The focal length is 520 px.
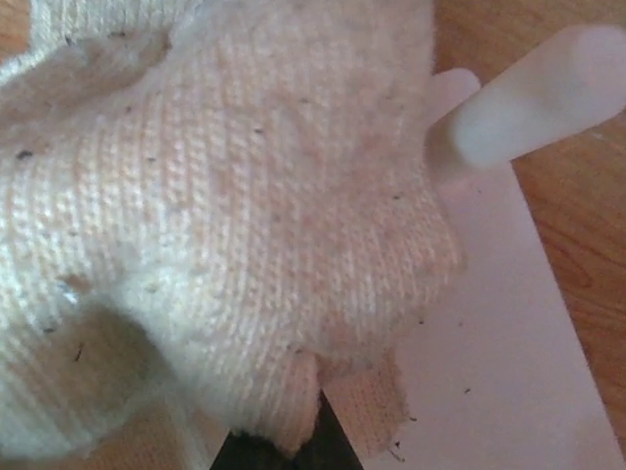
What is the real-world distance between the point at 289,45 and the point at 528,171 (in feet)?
0.29

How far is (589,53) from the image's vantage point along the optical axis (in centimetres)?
6.6

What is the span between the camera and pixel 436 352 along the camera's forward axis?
0.12 meters

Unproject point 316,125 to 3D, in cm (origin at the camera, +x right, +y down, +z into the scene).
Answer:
(0.1, -1.8, 8.4)

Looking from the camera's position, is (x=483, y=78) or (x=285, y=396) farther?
(x=483, y=78)

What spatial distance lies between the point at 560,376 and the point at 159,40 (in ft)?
0.41

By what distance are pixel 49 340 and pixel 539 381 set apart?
0.11 meters

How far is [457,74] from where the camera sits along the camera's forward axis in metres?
0.13

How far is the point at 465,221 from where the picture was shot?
12.5cm

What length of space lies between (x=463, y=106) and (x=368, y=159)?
2.1 cm

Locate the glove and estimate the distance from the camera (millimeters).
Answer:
(197,208), 72 millimeters

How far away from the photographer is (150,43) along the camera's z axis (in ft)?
0.39

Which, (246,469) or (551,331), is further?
(551,331)

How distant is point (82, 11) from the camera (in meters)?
0.12

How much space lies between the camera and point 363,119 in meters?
0.09

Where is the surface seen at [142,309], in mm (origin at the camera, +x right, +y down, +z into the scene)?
(-26, 11, 76)

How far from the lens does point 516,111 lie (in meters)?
0.08

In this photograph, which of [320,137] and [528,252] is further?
[528,252]
